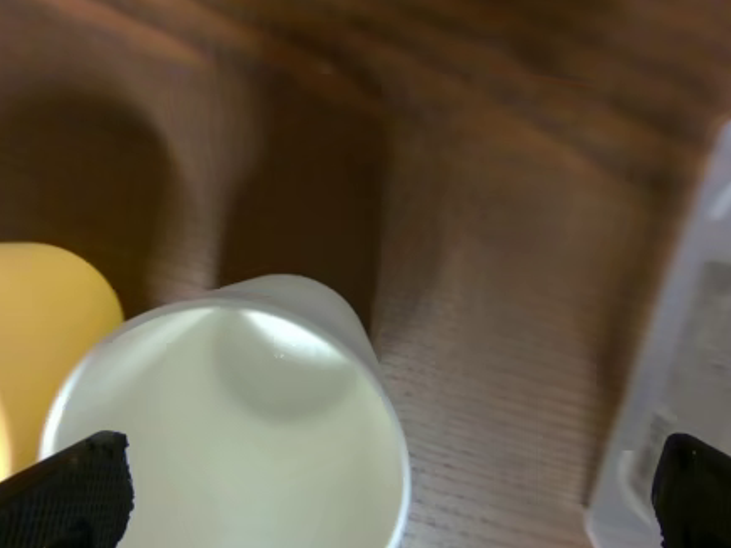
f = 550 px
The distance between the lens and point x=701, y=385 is 18.2 cm.
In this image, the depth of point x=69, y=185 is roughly 18.6 cm.
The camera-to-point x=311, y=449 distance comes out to 18.1 cm.
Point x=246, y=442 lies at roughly 18.3 cm from the camera.
